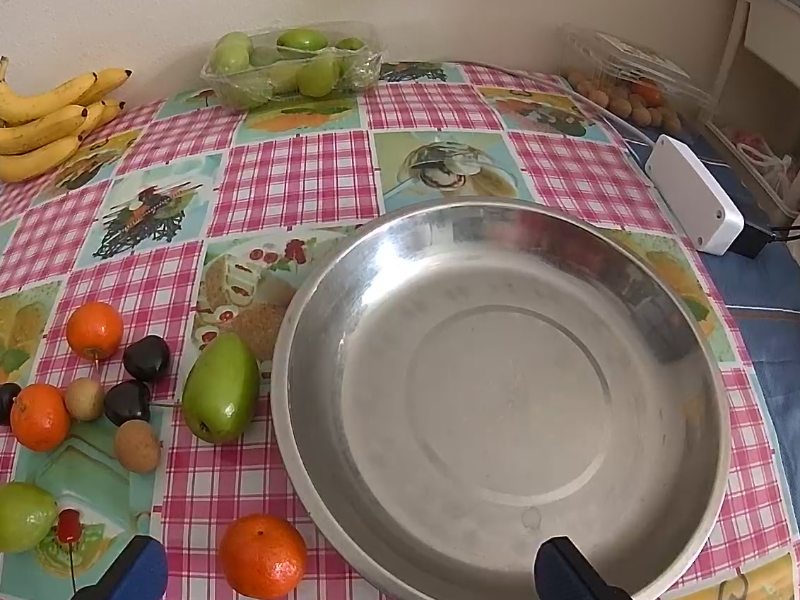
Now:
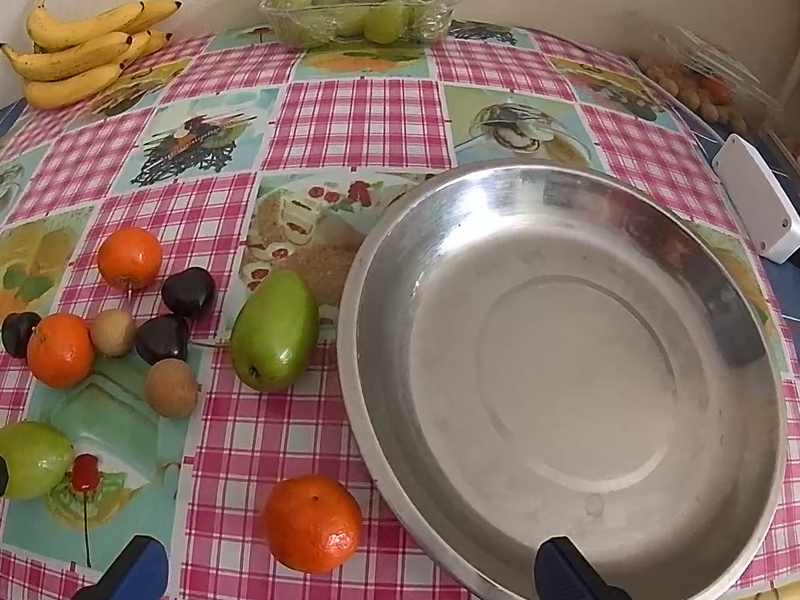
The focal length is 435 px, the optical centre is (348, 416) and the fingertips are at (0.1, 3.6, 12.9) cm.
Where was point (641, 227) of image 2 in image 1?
[560, 247]
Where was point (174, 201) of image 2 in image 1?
[132, 273]
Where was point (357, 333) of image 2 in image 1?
[289, 384]
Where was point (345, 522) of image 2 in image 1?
[288, 552]
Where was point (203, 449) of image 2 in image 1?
[169, 498]
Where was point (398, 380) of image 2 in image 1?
[331, 423]
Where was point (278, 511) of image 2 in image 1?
[230, 546]
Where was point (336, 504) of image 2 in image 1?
[280, 537]
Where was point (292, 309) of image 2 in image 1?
[232, 367]
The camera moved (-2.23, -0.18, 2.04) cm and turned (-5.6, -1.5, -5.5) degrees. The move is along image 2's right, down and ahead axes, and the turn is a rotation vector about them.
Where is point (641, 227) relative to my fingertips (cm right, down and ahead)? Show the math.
Same point in image 1: (560, 247)
Lens distortion: too large to triangulate
Depth ≈ 19.0 cm
Right of the camera ≈ 16.8 cm
Down from the camera ≈ -10.8 cm
Offset = (right, down, depth) - fingertips = (16.8, -10.8, 19.0) - (0.1, 3.6, 12.9) = (16.7, -14.4, 6.1) cm
Between the fingers? no
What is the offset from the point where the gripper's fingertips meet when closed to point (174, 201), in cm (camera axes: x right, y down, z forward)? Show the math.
Same point in image 1: (132, 273)
Lens distortion: too large to triangulate
Depth ≈ 24.0 cm
Right of the camera ≈ -11.3 cm
Down from the camera ≈ -13.9 cm
Offset = (right, down, depth) - fingertips = (-11.3, -13.9, 24.0) - (0.1, 3.6, 12.9) = (-11.4, -17.5, 11.1) cm
Between the fingers? no
